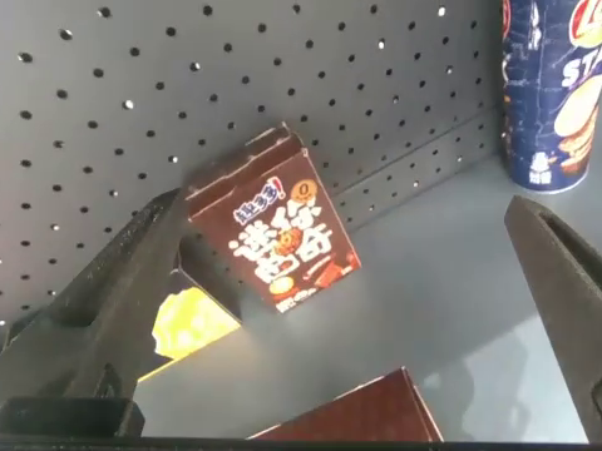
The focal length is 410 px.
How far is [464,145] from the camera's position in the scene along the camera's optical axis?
0.389 metres

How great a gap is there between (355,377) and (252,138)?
0.664 ft

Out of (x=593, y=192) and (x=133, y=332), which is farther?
(x=593, y=192)

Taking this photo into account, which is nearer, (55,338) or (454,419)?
(55,338)

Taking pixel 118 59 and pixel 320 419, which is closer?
pixel 320 419

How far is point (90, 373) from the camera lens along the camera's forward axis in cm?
7.2

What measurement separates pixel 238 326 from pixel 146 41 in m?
0.253

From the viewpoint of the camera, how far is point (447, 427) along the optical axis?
0.914 feet

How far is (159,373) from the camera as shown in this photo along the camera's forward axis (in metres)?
0.391

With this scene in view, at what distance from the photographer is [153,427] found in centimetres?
35.6

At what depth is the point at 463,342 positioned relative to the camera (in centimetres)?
31.0

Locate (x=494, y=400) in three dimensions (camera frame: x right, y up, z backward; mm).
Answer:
(134, -120, -278)

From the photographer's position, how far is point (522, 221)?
11.2cm

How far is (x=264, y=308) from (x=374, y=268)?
0.366ft

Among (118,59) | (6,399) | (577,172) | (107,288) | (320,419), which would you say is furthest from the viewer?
(577,172)

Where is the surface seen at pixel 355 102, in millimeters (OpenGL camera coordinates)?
(43, 96, -323)

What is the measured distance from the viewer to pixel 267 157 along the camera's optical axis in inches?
11.12

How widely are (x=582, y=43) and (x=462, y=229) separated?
168 mm

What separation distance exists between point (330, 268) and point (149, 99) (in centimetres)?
19.8

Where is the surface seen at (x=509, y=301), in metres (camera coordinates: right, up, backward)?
(0.163, -0.059, -0.316)

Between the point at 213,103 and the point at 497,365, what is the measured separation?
0.273 meters

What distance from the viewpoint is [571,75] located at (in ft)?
0.896

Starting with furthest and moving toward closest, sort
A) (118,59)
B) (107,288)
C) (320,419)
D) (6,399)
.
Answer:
(118,59)
(320,419)
(107,288)
(6,399)
